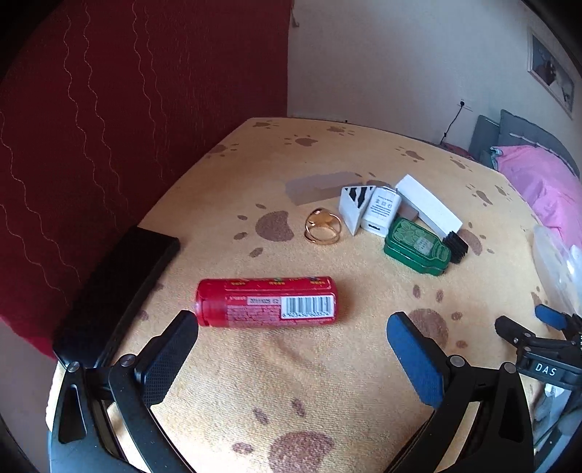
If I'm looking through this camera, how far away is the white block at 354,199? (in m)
0.201 meters
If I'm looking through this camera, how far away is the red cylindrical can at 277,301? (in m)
0.130 meters
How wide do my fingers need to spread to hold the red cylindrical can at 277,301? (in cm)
2.9 centimeters
